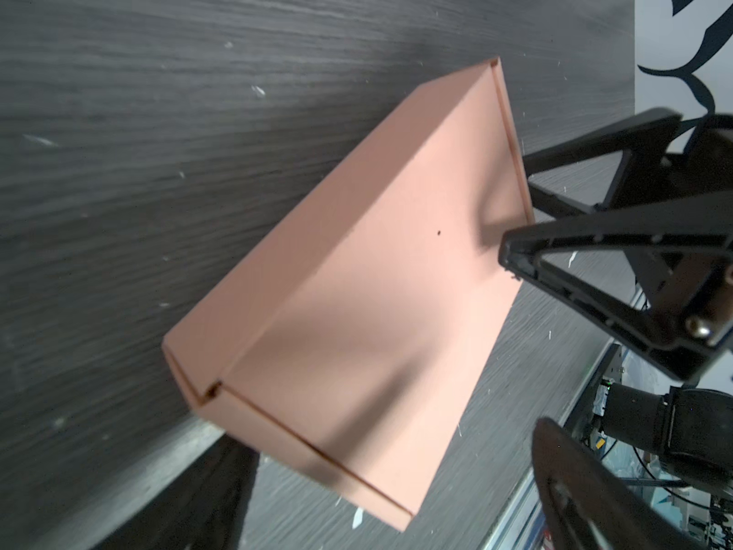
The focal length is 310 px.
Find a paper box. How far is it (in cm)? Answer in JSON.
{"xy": [330, 352], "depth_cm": 8.5}
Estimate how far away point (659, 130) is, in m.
0.143
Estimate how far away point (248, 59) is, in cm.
11.0
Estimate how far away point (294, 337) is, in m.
0.077
